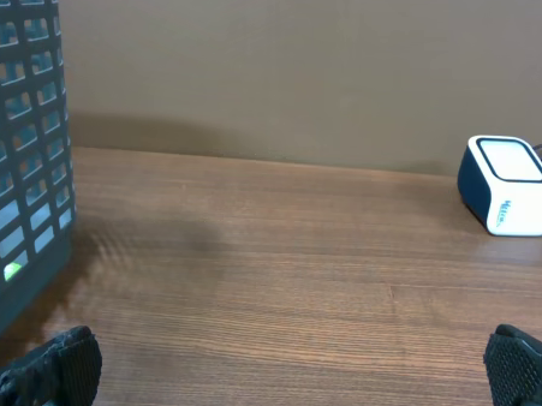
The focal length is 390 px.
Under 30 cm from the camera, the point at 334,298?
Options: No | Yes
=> No
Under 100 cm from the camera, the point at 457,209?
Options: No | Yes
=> Yes
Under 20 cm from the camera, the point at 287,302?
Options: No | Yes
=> No
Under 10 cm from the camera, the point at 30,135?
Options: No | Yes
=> No
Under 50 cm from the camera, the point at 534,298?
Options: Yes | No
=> Yes
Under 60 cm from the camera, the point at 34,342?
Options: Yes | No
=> Yes
